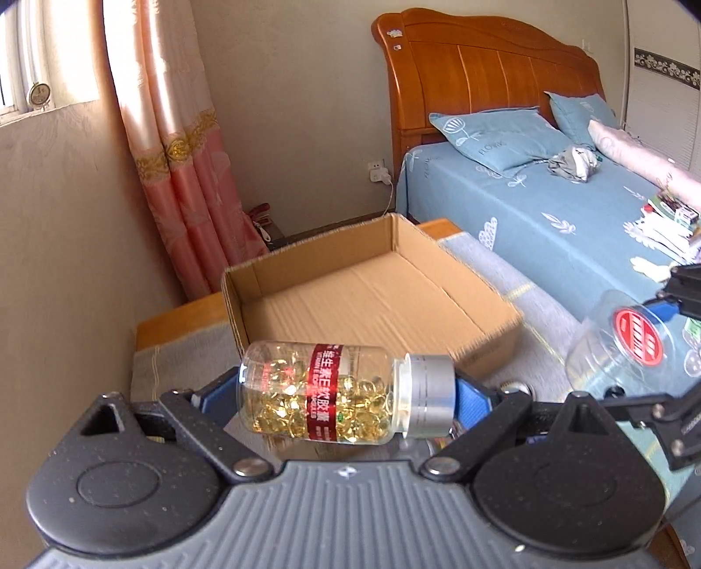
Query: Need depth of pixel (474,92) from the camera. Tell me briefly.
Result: Around 46.9 inches.
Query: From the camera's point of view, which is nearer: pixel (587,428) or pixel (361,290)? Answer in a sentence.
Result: It's pixel (587,428).
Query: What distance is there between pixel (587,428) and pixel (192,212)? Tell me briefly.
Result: Estimated: 28.4 inches.
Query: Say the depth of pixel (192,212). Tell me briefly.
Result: 24.7 inches.
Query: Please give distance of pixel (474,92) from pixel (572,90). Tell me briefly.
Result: Best guess: 34.0 inches.
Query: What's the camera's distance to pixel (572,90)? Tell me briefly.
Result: Around 52.4 inches.
